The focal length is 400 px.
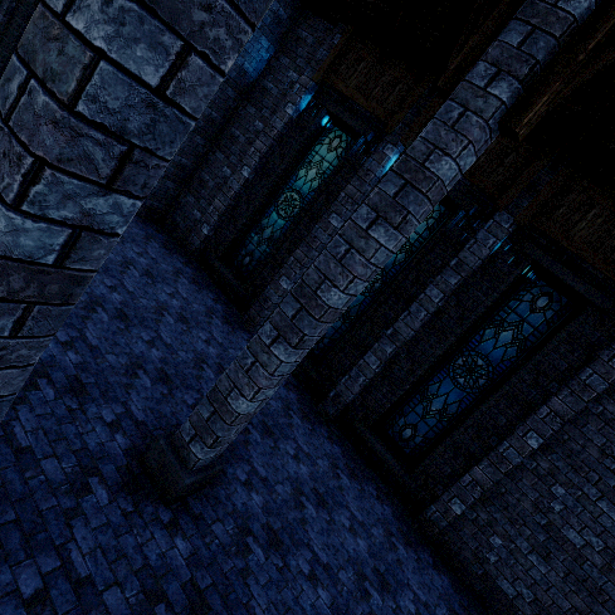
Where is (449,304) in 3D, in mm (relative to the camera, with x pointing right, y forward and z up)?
(2961, 8378, 59)

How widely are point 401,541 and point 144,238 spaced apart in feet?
30.0

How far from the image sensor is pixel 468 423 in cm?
797

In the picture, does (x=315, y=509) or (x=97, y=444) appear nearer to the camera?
(x=97, y=444)

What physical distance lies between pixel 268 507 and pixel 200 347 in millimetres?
3455

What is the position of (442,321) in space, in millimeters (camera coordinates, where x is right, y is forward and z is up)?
(2817, 8425, -283)

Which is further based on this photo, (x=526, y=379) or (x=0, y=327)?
(x=526, y=379)

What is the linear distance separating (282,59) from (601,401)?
34.7 ft

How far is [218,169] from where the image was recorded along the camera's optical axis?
442 inches

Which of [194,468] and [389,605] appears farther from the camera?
[389,605]

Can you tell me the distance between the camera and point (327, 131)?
10217mm

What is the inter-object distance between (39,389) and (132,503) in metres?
1.84

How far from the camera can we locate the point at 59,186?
1.45 metres

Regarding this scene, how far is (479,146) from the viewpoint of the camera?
3.80 m

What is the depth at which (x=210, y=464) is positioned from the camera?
517cm

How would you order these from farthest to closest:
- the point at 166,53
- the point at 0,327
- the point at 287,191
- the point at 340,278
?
the point at 287,191, the point at 340,278, the point at 0,327, the point at 166,53

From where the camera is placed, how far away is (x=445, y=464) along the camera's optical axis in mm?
8228

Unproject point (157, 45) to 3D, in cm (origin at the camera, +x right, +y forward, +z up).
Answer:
(-50, 133, 88)

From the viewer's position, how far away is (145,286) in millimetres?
8672

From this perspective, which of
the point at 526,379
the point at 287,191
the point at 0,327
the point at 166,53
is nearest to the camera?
the point at 166,53

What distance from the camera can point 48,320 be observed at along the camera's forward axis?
6.05 ft

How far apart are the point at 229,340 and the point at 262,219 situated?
364cm

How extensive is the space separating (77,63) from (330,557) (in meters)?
6.62
